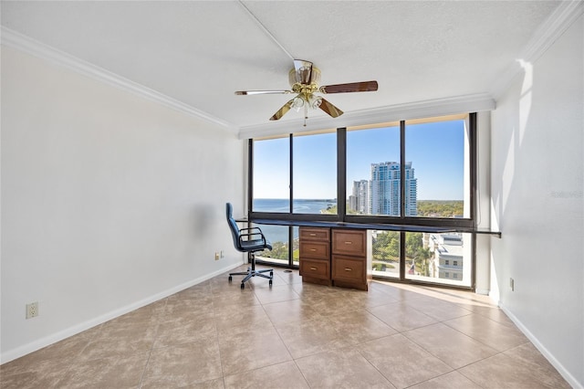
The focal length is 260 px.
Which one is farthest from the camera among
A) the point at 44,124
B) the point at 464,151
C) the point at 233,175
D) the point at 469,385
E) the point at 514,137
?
the point at 233,175

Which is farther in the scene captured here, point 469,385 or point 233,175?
point 233,175

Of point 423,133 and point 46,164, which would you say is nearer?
point 46,164

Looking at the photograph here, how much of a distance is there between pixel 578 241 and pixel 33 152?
4.15 metres

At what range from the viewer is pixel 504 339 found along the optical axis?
230 cm

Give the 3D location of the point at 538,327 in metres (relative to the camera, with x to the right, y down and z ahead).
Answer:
(2.07, 1.11, 2.15)

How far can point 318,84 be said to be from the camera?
2.44 metres

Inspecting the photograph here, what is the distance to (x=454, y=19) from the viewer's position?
1831 mm

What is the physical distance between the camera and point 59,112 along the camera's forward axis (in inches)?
91.4

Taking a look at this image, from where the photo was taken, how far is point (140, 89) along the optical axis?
2973 millimetres

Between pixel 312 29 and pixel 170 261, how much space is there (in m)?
3.17

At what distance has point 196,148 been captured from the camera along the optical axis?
12.7ft

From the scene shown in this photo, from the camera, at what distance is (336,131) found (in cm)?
432

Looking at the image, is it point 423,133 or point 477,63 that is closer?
point 477,63

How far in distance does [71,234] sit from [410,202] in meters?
4.07

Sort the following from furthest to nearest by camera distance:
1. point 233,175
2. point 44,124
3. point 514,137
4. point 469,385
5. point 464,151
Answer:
point 233,175 > point 464,151 > point 514,137 > point 44,124 > point 469,385

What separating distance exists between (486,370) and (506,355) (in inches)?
13.6

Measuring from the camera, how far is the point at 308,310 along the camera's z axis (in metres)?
2.95

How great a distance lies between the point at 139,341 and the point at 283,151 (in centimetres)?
352

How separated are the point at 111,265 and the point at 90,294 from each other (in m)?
0.31

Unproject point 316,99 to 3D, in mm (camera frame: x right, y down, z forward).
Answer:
(225, -877, 2379)

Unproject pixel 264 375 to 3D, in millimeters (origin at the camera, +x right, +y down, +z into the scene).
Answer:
(-201, 1310, 1852)

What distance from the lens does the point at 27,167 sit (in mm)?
2117
